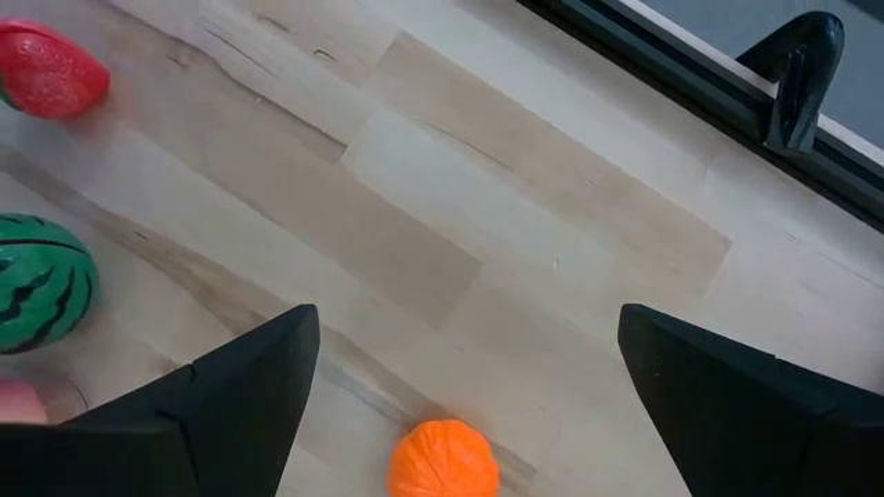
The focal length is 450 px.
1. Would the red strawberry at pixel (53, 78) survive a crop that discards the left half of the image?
no
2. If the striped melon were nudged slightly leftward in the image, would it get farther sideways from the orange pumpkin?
yes
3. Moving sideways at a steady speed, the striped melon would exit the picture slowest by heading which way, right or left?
right
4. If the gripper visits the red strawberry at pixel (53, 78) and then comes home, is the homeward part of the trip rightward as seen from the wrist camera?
yes
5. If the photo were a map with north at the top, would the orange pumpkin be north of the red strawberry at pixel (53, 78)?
no
